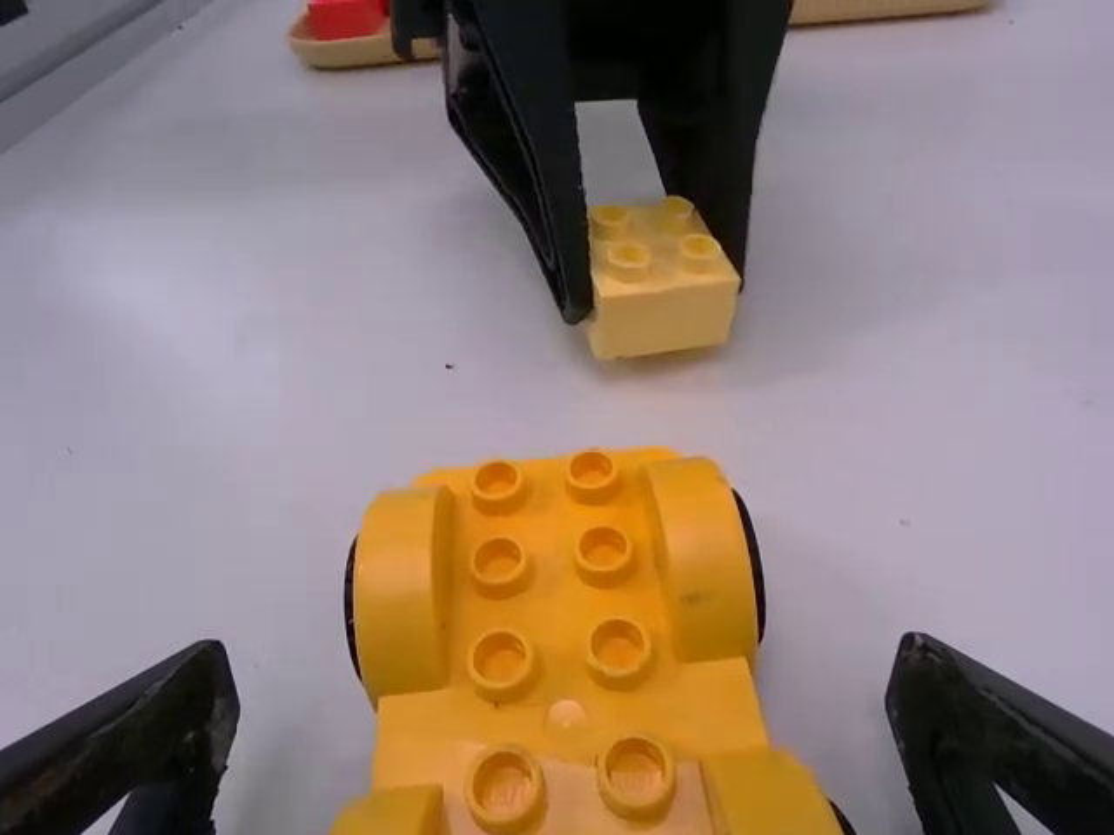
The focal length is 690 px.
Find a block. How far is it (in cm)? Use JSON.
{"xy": [667, 286], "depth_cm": 15.1}
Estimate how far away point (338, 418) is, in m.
0.168
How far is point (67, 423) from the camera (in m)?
0.176
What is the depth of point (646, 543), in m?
0.110
